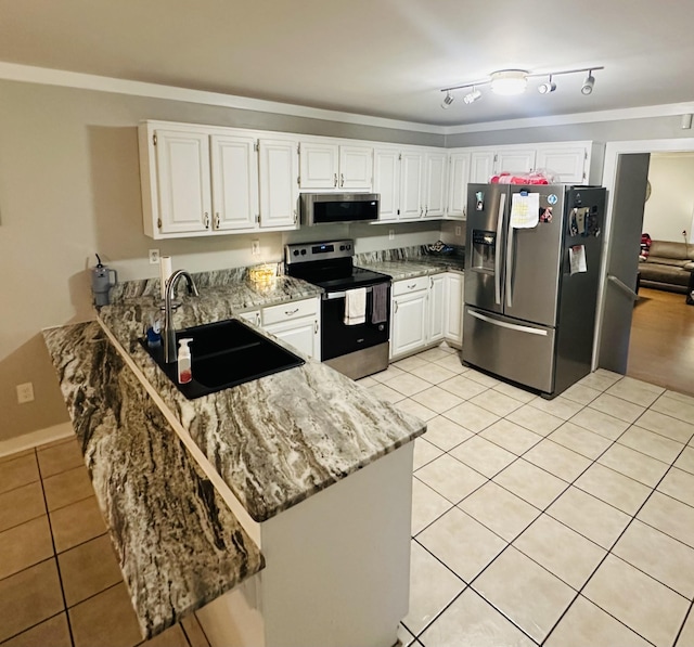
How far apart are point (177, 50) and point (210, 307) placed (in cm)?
148

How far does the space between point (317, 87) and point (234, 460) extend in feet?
8.84

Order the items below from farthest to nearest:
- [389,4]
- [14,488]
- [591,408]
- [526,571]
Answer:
[591,408]
[14,488]
[526,571]
[389,4]

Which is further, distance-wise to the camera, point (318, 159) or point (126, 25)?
point (318, 159)

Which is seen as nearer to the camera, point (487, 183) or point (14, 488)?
point (14, 488)

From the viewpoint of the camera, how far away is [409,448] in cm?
166

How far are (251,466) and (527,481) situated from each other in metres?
2.09

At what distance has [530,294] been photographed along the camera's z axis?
3.87 m

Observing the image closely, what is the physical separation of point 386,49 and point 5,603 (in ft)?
10.0

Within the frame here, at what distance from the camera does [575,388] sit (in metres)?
4.16

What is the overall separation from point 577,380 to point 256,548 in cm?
382

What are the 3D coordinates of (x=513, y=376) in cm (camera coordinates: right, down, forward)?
(148, 47, 416)

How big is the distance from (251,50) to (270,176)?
1281mm

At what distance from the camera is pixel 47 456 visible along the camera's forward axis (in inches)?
121

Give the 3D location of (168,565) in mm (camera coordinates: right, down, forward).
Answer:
(-446, 604, 1169)

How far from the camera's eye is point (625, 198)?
420 cm

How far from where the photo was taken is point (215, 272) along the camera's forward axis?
3740mm

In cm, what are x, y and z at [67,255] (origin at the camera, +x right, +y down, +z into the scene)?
(-184, -45, 307)

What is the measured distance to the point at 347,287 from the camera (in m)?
3.88

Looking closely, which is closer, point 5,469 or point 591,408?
point 5,469

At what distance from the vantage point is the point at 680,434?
3.42 meters

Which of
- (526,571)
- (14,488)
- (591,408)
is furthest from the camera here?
(591,408)

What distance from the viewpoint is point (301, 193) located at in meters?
3.81
